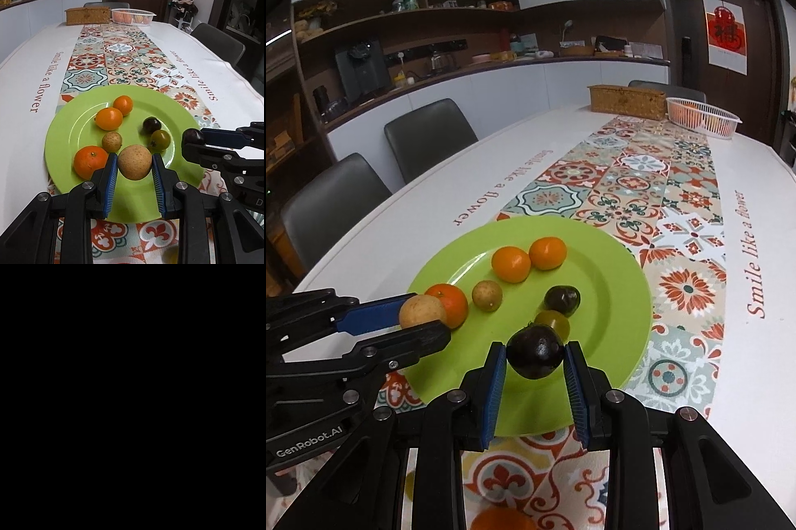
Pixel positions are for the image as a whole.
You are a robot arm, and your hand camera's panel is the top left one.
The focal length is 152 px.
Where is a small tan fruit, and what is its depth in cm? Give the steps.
Location: (112, 141)
Opposite edges: (101, 142), (122, 142)
Size in pixels = 122 - 101 = 21 px
Actual size ~ 2.5 cm
Depth = focal length * actual size / size in pixels = 152 * 2.5 / 21 = 18.1 cm
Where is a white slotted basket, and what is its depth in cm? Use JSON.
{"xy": [132, 16], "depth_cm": 68.3}
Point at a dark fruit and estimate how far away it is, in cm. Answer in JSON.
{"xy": [151, 125], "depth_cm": 20.5}
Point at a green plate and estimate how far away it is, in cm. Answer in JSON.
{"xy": [62, 148], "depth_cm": 17.3}
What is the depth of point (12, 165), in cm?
15.7
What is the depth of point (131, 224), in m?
0.136
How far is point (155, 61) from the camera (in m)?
0.405
